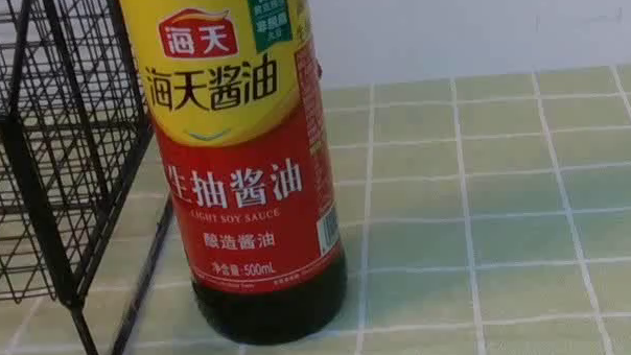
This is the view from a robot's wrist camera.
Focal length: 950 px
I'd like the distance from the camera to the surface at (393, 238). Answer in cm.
about 43.9cm

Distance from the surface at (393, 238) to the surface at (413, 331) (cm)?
about 7.0cm

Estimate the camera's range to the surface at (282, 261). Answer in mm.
about 363mm

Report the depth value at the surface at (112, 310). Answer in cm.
about 41.7cm

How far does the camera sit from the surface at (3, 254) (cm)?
about 46.8cm

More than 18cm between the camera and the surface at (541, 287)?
yes

